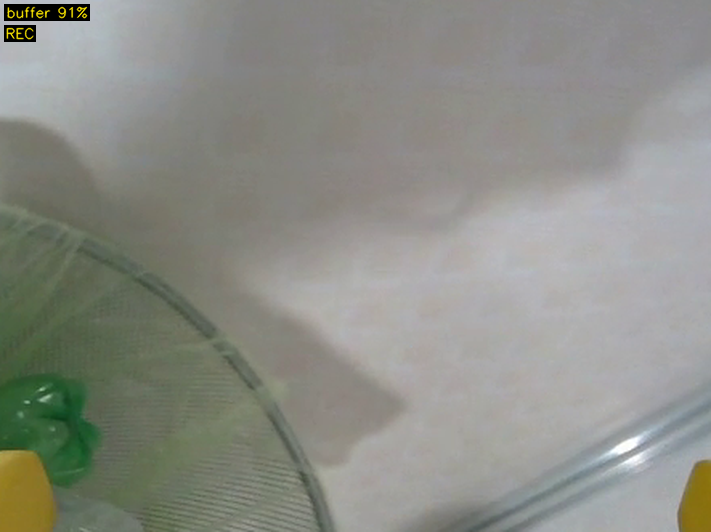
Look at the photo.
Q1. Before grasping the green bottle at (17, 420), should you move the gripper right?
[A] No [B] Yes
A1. A

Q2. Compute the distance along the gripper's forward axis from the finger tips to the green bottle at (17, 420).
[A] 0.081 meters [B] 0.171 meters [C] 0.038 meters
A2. B

